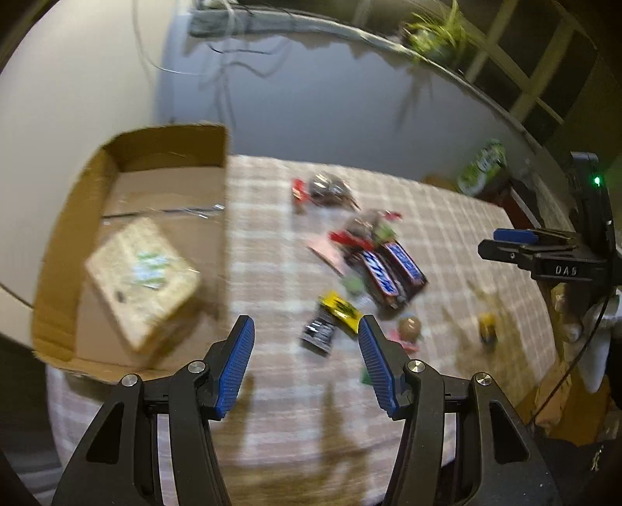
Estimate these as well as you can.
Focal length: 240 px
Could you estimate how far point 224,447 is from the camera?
13.6 cm.

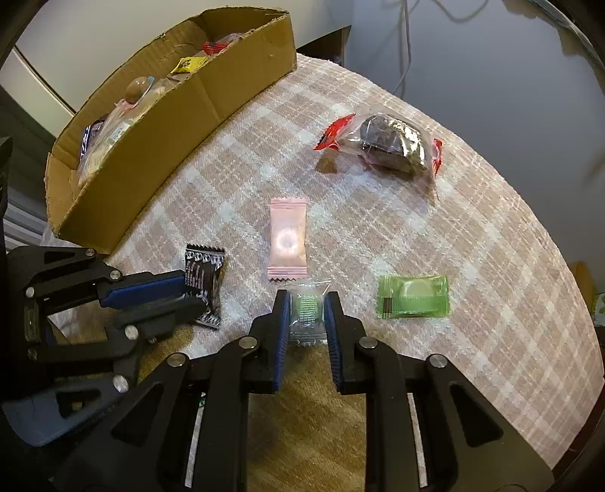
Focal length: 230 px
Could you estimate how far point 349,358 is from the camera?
7.3 cm.

